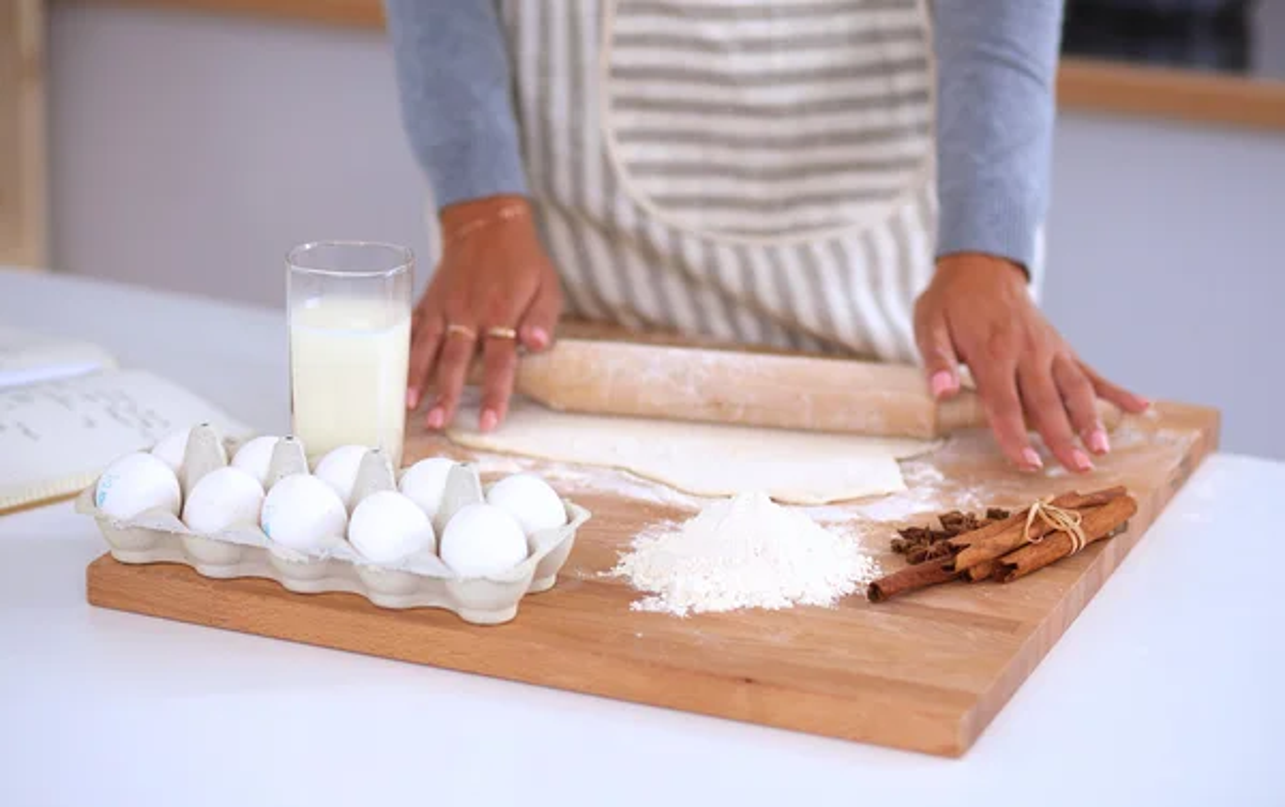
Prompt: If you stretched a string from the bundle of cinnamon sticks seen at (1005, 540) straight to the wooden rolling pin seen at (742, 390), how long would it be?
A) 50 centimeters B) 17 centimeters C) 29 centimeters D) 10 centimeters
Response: C

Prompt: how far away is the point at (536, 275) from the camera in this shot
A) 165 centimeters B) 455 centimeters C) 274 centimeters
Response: A

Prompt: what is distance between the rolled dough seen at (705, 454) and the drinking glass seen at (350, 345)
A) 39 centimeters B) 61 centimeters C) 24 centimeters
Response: C

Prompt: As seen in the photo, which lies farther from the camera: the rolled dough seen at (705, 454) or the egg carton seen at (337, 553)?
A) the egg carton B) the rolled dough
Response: B

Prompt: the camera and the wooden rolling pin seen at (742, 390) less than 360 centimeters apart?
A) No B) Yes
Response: B

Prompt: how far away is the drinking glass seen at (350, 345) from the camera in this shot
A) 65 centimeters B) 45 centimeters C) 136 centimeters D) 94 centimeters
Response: C

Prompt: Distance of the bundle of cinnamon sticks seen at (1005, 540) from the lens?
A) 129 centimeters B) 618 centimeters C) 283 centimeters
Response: A

